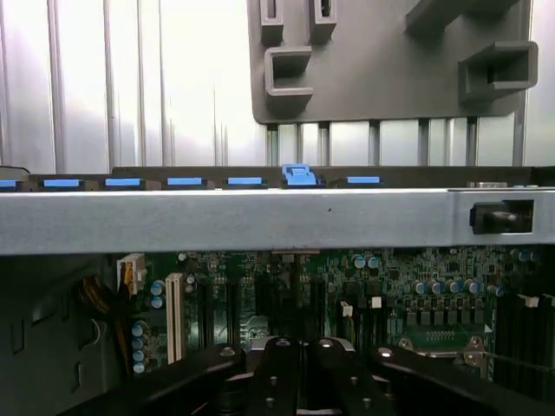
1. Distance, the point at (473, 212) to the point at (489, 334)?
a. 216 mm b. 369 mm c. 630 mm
a
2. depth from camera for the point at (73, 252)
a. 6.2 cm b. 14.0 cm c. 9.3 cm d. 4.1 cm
c
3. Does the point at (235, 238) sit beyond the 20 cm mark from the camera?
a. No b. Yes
a
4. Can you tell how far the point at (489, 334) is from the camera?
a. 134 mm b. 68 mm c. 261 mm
c
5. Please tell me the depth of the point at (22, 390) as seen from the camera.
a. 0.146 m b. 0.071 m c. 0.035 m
a
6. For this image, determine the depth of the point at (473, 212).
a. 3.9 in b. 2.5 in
a
